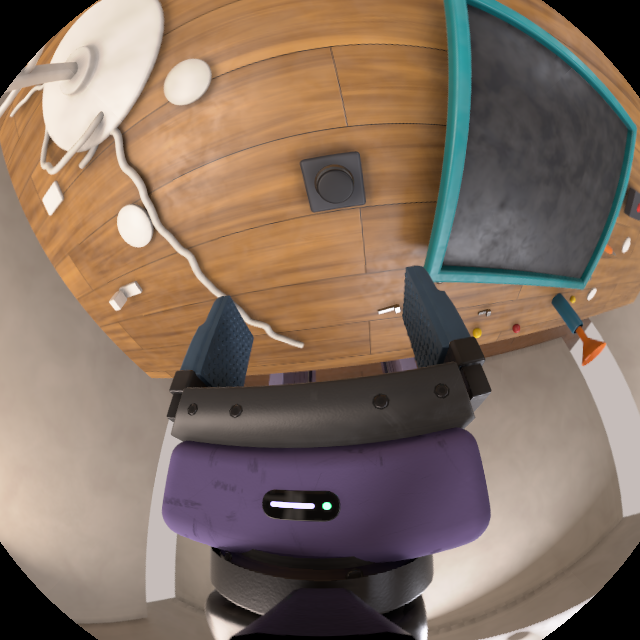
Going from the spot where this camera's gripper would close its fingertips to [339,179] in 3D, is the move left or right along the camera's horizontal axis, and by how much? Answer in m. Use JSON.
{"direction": "right", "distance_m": 0.027}

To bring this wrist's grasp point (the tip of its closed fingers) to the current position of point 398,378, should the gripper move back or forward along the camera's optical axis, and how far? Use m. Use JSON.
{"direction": "back", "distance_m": 0.068}

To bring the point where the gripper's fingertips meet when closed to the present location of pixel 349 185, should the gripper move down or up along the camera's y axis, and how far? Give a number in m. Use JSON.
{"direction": "up", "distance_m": 0.178}

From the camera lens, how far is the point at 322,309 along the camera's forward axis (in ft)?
1.743

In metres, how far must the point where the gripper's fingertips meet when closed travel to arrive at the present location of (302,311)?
0.407

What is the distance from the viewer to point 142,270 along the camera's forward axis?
434 mm

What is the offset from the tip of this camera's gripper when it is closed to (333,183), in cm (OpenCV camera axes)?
(1.9, -18.0, 15.4)

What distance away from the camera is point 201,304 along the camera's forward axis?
516 millimetres

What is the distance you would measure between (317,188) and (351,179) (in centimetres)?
4.9

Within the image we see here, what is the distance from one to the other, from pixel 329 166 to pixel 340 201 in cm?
5.7

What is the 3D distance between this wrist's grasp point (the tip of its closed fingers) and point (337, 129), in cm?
30.6

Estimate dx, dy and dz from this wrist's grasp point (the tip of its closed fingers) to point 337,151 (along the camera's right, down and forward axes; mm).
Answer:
(27, -248, 161)

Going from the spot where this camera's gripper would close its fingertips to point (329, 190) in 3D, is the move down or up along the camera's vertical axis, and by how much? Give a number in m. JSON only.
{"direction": "up", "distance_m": 0.172}

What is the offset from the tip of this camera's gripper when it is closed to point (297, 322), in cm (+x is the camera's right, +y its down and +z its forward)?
(-5.4, 1.4, 43.1)

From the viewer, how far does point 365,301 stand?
1.686 feet

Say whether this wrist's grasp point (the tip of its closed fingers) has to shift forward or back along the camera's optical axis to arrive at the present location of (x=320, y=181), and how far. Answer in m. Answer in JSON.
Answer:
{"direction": "forward", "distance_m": 0.152}

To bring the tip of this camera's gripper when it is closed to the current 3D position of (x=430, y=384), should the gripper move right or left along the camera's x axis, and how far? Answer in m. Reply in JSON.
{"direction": "right", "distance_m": 0.031}

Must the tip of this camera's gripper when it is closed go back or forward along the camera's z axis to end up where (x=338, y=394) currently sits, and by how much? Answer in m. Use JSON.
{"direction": "back", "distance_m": 0.067}

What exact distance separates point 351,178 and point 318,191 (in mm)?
50

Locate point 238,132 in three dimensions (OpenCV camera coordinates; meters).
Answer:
(-0.124, -0.285, 0.262)
